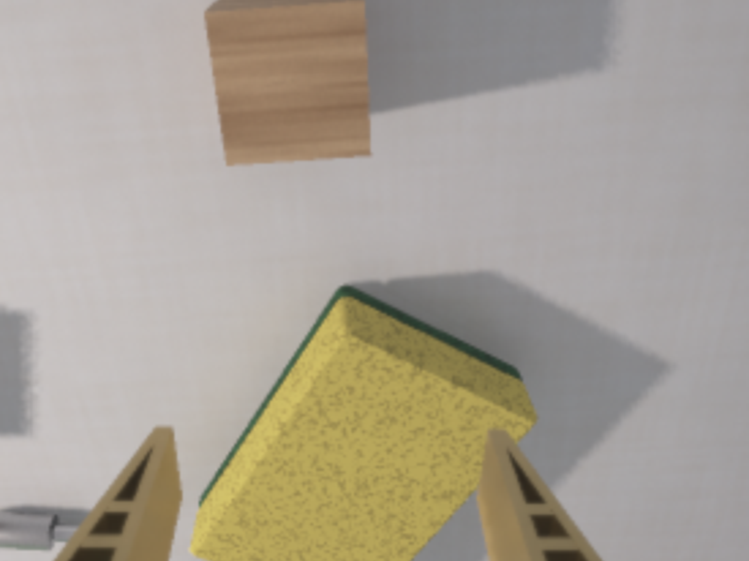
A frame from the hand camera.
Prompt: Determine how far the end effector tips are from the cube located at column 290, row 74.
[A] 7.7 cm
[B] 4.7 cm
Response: A

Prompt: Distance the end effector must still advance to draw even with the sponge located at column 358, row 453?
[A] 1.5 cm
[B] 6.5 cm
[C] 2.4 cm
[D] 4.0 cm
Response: B

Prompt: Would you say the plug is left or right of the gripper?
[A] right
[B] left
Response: B

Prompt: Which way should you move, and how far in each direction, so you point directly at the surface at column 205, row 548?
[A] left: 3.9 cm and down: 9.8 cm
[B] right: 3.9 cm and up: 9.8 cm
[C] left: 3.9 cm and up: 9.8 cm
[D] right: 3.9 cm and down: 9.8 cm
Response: A

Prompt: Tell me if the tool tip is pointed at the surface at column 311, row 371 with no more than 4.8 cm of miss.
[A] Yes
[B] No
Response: A

